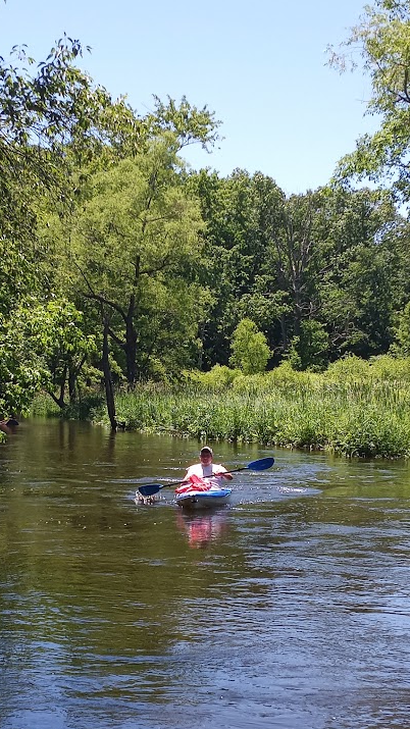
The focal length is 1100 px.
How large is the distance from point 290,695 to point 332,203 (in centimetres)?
7245

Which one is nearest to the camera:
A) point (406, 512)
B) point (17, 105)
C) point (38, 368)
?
point (17, 105)

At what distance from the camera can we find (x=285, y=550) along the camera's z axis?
1729 cm

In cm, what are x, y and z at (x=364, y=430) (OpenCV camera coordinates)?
(491, 205, 3351)

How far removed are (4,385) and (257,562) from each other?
525cm

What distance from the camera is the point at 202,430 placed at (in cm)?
4097

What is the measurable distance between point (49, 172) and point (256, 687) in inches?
195

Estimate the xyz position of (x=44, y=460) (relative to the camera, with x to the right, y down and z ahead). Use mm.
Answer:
(-4788, 2876, 32702)

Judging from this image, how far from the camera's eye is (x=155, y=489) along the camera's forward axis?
73.9ft

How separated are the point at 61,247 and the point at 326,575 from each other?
32.6 metres

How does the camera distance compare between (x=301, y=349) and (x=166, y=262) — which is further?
(x=301, y=349)

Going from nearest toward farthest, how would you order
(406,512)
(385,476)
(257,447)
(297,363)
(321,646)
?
(321,646) → (406,512) → (385,476) → (257,447) → (297,363)

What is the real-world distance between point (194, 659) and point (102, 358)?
4357 centimetres

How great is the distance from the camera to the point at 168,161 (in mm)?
48596

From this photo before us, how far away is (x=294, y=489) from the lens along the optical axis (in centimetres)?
2456

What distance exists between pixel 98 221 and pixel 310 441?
1625cm

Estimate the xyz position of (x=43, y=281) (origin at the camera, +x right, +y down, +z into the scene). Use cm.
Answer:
(-148, -75, 1019)

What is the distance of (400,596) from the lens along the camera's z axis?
1393cm

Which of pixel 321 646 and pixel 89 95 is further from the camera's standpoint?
pixel 321 646

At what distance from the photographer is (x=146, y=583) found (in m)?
14.5

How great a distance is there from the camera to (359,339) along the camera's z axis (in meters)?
75.5

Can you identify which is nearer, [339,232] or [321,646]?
[321,646]

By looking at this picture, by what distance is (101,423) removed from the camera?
166 ft
